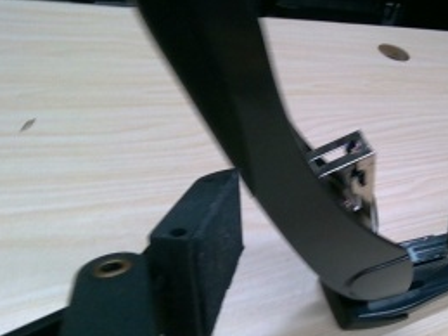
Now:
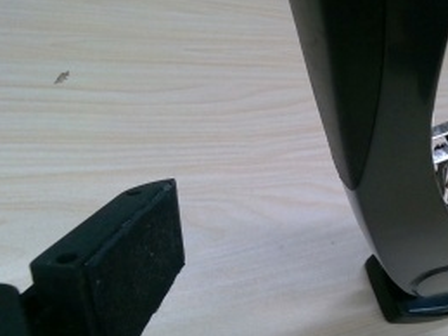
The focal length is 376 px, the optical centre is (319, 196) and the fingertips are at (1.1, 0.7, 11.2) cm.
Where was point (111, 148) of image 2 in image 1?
[75, 186]
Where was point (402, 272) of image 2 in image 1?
[333, 276]
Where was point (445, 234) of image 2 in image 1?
[359, 234]
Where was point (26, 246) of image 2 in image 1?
out of view
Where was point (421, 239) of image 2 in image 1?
[334, 240]
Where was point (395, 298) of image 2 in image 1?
[344, 306]
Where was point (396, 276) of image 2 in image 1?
[330, 280]
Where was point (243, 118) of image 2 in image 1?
[201, 151]
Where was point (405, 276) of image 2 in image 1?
[337, 279]
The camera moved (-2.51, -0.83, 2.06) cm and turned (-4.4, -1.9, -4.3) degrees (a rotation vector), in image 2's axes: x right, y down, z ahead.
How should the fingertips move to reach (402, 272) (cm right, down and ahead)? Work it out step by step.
In image 1: (333, 276)
Lens distortion: small
Without the rotation = (333, 276) rotated by (4.4, 1.9, 4.3) degrees = (340, 248)
Parallax in x = 340 − 402 = -62 px
Pixels from centre = 340 − 319 = 21 px
Depth = (focal length × move right − pixels from centre × move ahead) / parallax = (376 × (-2.51) − 21 × 2.06) / (-62) = (-943.76 − 43.26) / (-62) = -987.02 / (-62) = 15.9 cm
Right of the camera = (x − centre x) × depth / focal length = (402 − 319) × 15.9 / 376 = 3.5 cm
Down from the camera = (y − centre y) × depth / focal length = (272 − 196) × 15.9 / 376 = 3.2 cm
Offset = (right, down, depth) − fingertips = (3.5, 3.2, 15.9) − (1.1, 0.7, 11.2) = (2.4, 2.5, 4.7) cm
Is that point where the fingertips would close? no
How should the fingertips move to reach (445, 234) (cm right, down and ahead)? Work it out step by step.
In image 1: (359, 234)
Lens distortion: small
Without the rotation = (359, 234) rotated by (4.4, 1.9, 4.3) degrees = (370, 208)
Parallax in x = 370 − 445 = -75 px
Pixels from centre = 370 − 319 = 51 px
Depth = (focal length × move right − pixels from centre × move ahead) / parallax = (376 × (-2.51) − 51 × 2.06) / (-75) = (-943.76 − 105.06) / (-75) = -1048.82 / (-75) = 14.0 cm
Right of the camera = (x − centre x) × depth / focal length = (445 − 319) × 14.0 / 376 = 4.7 cm
Down from the camera = (y − centre y) × depth / focal length = (234 − 196) × 14.0 / 376 = 1.4 cm
Offset = (right, down, depth) − fingertips = (4.7, 1.4, 14.0) − (1.1, 0.7, 11.2) = (3.6, 0.7, 2.8) cm
Is that point where the fingertips would close? no
